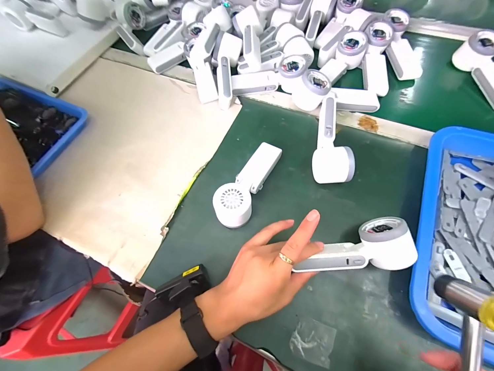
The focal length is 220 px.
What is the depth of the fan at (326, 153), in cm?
38.6
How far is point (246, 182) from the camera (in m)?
0.34
